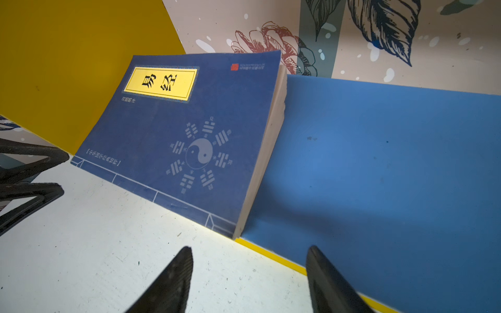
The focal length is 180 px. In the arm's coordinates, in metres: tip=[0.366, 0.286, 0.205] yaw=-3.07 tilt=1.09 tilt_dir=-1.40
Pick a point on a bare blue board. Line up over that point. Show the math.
Bare blue board: pixel (380, 162)
Spot straight below the gripper: (273, 274)
Error right in the picture ≈ 0.111 m
Error up in the picture ≈ 0.069 m
Picture right, in the arm's axes = (cos(yaw), sin(yaw)) = (cos(-3.07), sin(-3.07)) = (-0.997, -0.072)
Picture up, in the arm's axes = (-sin(yaw), cos(yaw)) = (0.072, -0.997)
Move = error right × picture right + error up × picture up = 0.111 × (-0.997, -0.072) + 0.069 × (0.072, -0.997) = (-0.106, -0.077) m
New position = tip + move = (0.366, 0.286) + (-0.106, -0.077) = (0.260, 0.209) m
Distance to move = √((-0.106)² + (-0.077)²) = 0.131 m
Already lined up (within 0.02 m)? 0.131 ≥ 0.02, so no
